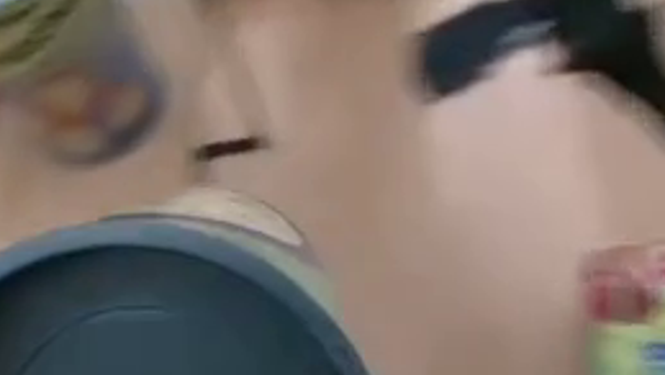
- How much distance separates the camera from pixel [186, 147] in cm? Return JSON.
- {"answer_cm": 39}
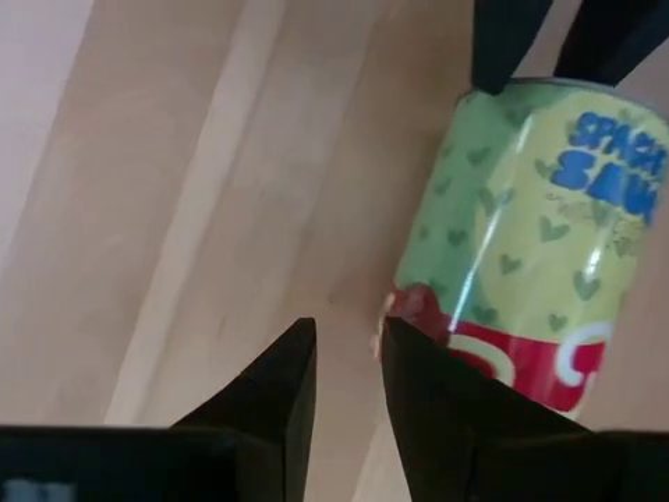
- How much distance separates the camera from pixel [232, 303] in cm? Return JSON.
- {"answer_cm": 16}
